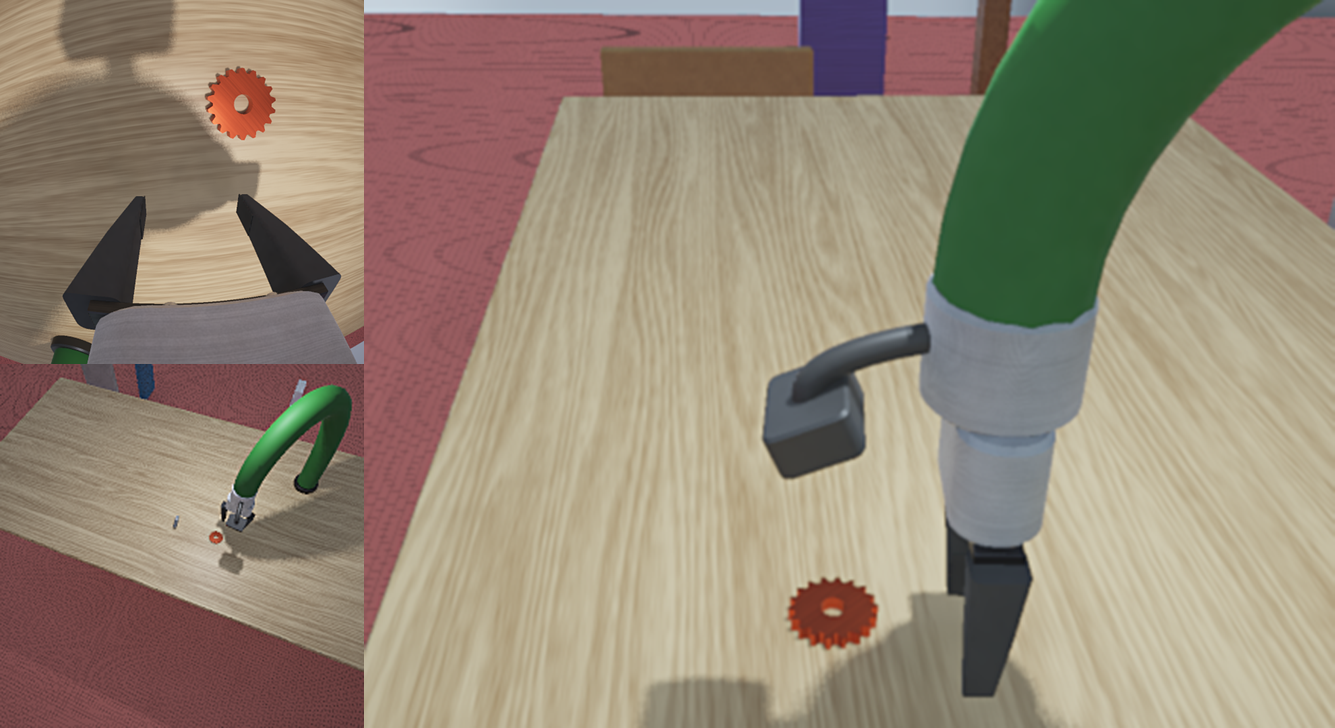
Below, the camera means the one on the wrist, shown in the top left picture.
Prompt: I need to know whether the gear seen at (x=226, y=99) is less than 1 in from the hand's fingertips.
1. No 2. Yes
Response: 1

